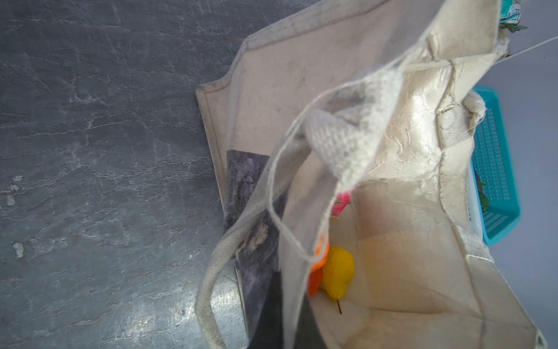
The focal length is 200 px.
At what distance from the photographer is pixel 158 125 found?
0.27 m

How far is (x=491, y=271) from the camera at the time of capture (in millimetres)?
211

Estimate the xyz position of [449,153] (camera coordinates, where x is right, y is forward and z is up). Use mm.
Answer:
(201, 235, 21)

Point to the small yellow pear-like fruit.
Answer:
(336, 270)

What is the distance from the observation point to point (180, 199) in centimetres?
26.8

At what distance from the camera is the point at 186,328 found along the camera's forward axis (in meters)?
0.26

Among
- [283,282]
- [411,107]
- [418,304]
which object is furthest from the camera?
[418,304]

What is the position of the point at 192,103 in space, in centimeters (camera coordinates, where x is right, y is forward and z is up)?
(-13.2, 28.7, 9.4)

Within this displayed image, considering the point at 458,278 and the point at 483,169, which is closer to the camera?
the point at 458,278

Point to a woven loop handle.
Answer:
(350, 133)

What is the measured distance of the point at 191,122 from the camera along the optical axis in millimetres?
284

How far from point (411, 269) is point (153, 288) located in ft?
1.09

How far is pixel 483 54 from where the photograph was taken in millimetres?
142

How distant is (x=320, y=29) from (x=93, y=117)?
28.2cm

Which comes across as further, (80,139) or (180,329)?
(180,329)

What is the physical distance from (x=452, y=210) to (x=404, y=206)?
5.3 cm

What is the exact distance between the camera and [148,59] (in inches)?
10.58

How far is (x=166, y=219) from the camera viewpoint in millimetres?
259

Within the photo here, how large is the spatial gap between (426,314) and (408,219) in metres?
0.10
